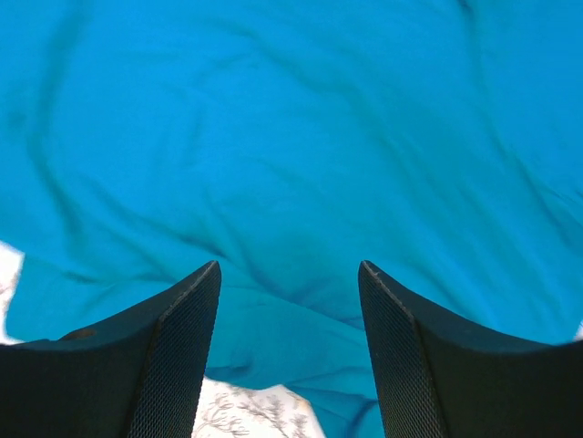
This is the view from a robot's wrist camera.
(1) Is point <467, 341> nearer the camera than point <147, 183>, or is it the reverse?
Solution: point <467, 341>
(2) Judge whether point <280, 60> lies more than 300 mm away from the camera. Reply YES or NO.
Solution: NO
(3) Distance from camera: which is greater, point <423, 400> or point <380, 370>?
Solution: point <380, 370>
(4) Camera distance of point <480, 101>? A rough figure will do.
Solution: around 239 mm
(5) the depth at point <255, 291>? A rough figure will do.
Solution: around 238 mm
